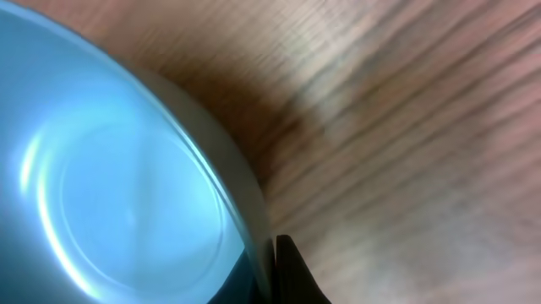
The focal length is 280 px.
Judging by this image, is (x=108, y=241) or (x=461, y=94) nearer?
(x=461, y=94)

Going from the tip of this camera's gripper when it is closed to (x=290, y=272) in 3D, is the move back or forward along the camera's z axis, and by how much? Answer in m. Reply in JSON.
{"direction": "back", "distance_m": 0.029}

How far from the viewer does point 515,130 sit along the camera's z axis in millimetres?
108

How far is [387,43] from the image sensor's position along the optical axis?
11.4 cm

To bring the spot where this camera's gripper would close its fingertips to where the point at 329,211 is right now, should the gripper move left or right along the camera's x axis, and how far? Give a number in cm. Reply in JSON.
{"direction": "right", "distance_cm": 3.1}

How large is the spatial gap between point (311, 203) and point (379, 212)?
1.31 inches

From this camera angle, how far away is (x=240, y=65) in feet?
0.44

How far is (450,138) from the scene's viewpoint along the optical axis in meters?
0.12

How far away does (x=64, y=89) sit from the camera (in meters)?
0.13

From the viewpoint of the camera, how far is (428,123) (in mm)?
117

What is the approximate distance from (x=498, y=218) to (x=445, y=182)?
0.03 m

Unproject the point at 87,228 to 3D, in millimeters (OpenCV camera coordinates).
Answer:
(-101, 43, 152)

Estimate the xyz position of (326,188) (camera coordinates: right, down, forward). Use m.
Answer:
(0.029, 0.019, 0.138)

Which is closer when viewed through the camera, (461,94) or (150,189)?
(461,94)

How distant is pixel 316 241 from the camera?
0.482ft

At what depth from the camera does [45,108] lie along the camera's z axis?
0.437 feet

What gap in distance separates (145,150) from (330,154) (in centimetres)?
9.1

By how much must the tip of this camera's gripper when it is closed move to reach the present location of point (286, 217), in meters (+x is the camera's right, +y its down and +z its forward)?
(0.010, 0.001, 0.054)

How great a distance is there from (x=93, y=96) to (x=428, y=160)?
15.8cm

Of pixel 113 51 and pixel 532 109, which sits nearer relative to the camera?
pixel 532 109

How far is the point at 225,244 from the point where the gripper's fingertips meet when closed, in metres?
0.05

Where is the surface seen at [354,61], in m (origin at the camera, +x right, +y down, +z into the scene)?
(0.038, -0.039, 0.119)

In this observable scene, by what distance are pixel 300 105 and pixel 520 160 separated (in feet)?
0.31

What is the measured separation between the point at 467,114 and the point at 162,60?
147 mm

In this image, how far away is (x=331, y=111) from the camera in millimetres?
128
